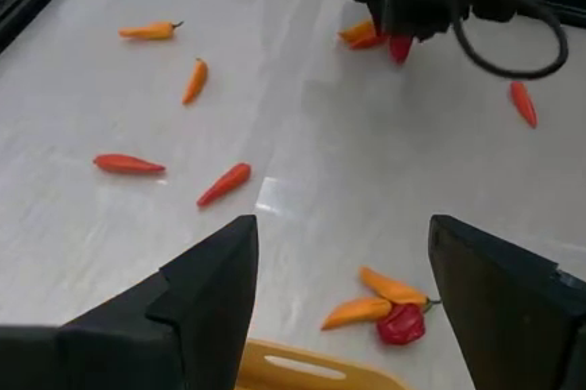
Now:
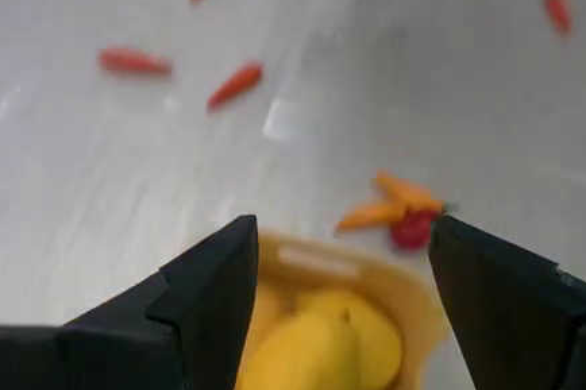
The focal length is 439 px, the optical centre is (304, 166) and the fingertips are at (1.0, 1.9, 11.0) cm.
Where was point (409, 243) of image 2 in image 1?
[394, 341]
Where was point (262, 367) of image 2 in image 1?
out of view
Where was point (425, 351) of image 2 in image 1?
out of view
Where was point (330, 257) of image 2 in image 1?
[315, 362]
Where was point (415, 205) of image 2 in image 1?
[399, 301]
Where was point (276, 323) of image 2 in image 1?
out of view
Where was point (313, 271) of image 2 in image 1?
[300, 374]
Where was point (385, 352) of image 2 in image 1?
out of view
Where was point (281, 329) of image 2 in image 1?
out of view
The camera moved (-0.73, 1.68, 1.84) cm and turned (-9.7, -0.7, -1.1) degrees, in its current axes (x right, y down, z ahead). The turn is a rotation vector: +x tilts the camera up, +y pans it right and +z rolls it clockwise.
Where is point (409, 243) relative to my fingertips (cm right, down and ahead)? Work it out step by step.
Same point in image 1: (394, 341)
Lens distortion: small
With the camera's turn undone = (394, 341) rotated by (9.7, 0.7, 1.1) degrees = (392, 262)
Parallax in y = 262 − 243 = 19 px
Pixels from centre = 262 − 166 = 96 px
Depth = (focal length × move down − pixels from centre × move ahead) / parallax = (439 × 1.68 − 96 × 1.84) / 19 = (737.52 − 176.64) / 19 = 560.88 / 19 = 29.5 cm
Right of the camera = (x − centre x) × depth / focal length = (409 − 304) × 29.5 / 439 = 7.1 cm
Down from the camera = (y − centre y) × depth / focal length = (243 − 166) × 29.5 / 439 = 5.2 cm
From the fingertips = (right, down, depth) − fingertips = (7.1, 5.2, 29.5) − (1.0, 1.9, 11.0) = (6.1, 3.3, 18.5) cm
Between the fingers? no
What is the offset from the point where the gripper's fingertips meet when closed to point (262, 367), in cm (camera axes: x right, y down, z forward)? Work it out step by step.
Same point in image 1: out of view, so can't triangulate
Depth ≈ 20.3 cm
Right of the camera = (x − centre x) × depth / focal length = (262 − 304) × 20.3 / 439 = -1.9 cm
Down from the camera = (y − centre y) × depth / focal length = (367 − 166) × 20.3 / 439 = 9.3 cm
From the fingertips = (right, down, depth) − fingertips = (-1.9, 9.3, 20.3) − (1.0, 1.9, 11.0) = (-2.9, 7.4, 9.3) cm
Between the fingers? no
